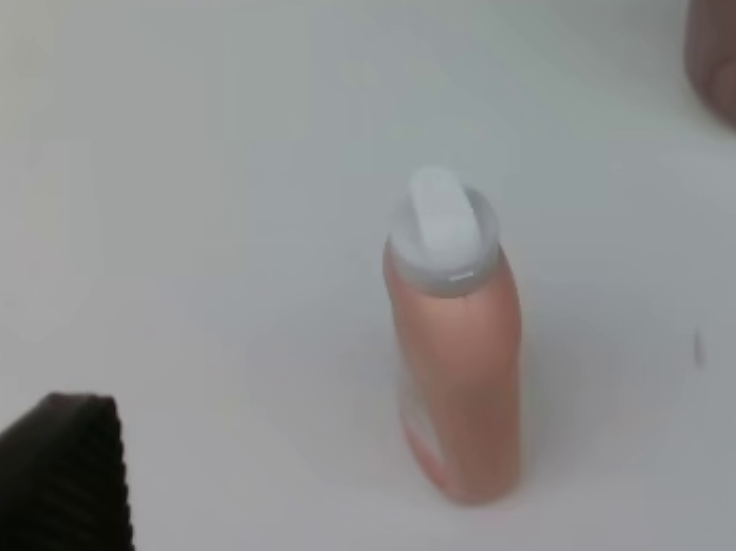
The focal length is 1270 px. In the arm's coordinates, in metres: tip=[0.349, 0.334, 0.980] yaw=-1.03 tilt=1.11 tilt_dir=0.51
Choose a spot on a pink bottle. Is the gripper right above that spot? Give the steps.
Pink bottle: pixel (457, 362)
Going straight down, the gripper lands: below the picture
Gap right in the picture ≈ 0.001 m
Gap up in the picture ≈ 0.103 m
Picture right, in the arm's axes = (cos(yaw), sin(yaw)) = (cos(-1.03), sin(-1.03)) = (0.515, -0.857)
Picture up, in the arm's axes = (-sin(yaw), cos(yaw)) = (0.857, 0.515)
Move = gap right · picture right + gap up · picture up = 0.001 · (0.515, -0.857) + 0.103 · (0.857, 0.515) = (0.089, 0.052) m
Goal = tip + move = (0.349, 0.334) + (0.089, 0.052) = (0.438, 0.386) m
Distance to move = √(0.089² + 0.052²) = 0.103 m
Lined up (within 0.02 m)? 0.103 ≥ 0.02, so no
